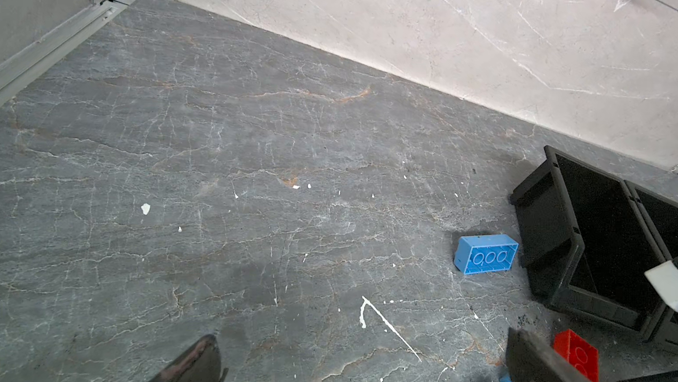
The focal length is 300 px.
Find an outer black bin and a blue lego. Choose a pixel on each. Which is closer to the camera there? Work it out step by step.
Outer black bin: at (605, 265), depth ≈ 36.7 cm
Blue lego: at (484, 252), depth ≈ 31.0 cm
Compare the depths: 31.0 < 36.7
Closer: blue lego
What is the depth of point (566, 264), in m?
0.286
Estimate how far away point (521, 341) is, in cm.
9.3
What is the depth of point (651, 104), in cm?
58.3
